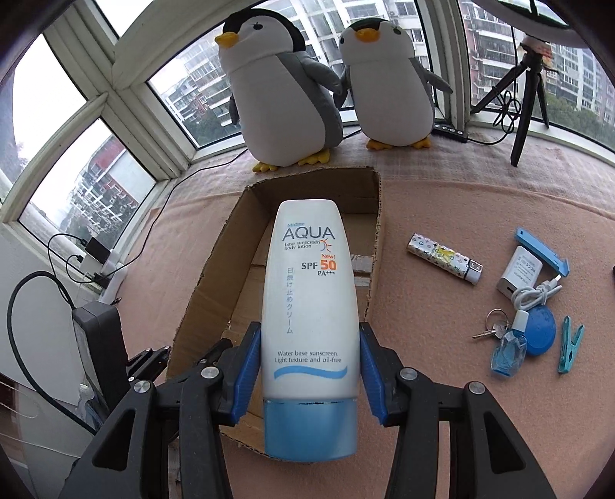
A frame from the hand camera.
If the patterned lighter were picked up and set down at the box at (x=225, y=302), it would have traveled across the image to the left.
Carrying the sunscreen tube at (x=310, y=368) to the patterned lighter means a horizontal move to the right in the frame.
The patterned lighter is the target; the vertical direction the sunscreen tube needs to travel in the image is up.
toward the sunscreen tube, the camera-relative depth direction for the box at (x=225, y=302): closer
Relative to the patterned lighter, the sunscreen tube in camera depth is closer.
